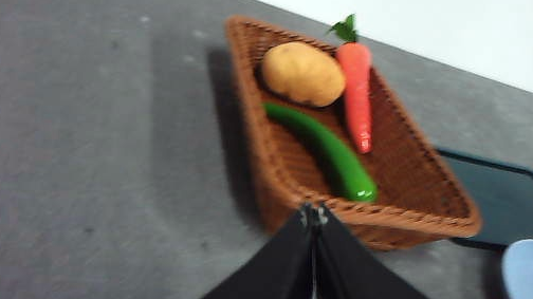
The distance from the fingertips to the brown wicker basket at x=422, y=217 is 247 mm.
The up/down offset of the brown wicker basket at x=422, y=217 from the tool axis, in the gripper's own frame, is 118 mm down.
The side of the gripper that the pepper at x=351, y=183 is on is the right.
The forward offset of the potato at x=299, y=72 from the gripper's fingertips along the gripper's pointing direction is 370 mm.
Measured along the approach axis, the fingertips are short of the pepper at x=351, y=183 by 247 mm.
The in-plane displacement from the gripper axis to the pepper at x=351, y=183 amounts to 30 mm right and 113 mm down.
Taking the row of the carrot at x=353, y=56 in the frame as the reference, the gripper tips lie below it.
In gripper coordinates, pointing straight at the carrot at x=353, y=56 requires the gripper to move down.
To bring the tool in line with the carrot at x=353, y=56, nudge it right.
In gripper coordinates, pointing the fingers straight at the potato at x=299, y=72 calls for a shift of 15 mm left and 51 mm down.
